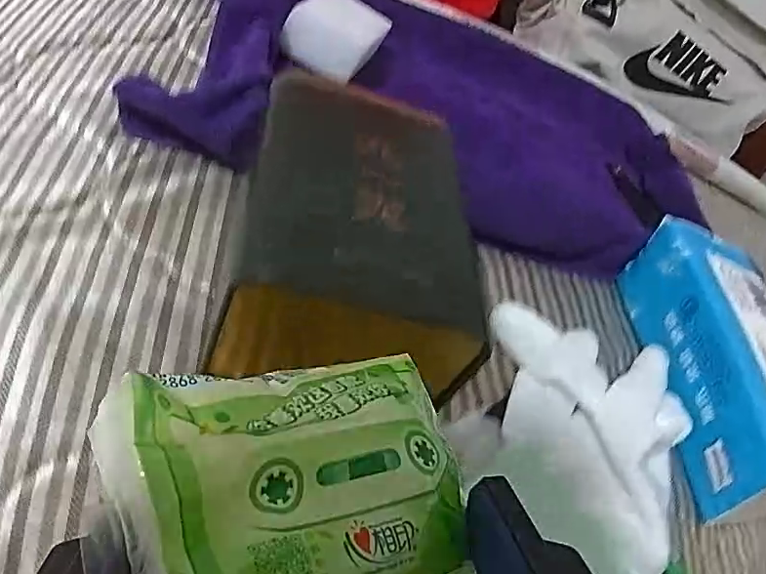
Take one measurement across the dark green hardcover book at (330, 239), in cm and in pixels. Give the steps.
Actual size ≈ 7.8 cm
Opposite edges: (240, 218), (483, 276)
Size in pixels = √((483 − 240)² + (276 − 218)²) = 250 px
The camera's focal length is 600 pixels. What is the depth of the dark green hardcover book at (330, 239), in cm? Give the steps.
Depth = focal length × actual size / size in pixels = 600 × 7.8 / 250 = 18.7 cm
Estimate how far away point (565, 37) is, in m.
0.47
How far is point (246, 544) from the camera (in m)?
0.09
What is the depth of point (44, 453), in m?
0.17
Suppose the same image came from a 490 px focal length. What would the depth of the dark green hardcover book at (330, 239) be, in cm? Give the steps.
Depth = focal length × actual size / size in pixels = 490 × 7.8 / 250 = 15.3 cm
